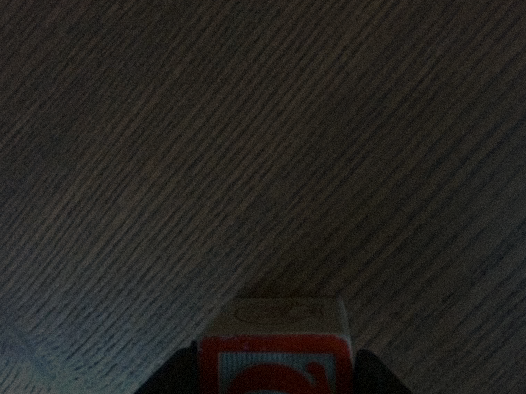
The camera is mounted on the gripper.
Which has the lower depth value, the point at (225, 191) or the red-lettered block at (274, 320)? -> The closer one is the red-lettered block at (274, 320).
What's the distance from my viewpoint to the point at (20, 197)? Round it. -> I'd say 13 cm.
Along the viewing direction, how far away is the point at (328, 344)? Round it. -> The depth is 8 cm.
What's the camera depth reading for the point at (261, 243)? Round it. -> 12 cm from the camera.
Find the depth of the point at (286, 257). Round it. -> It's roughly 12 cm from the lens.
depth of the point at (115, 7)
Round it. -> Close to 12 cm.
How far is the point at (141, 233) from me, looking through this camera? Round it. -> Roughly 12 cm.
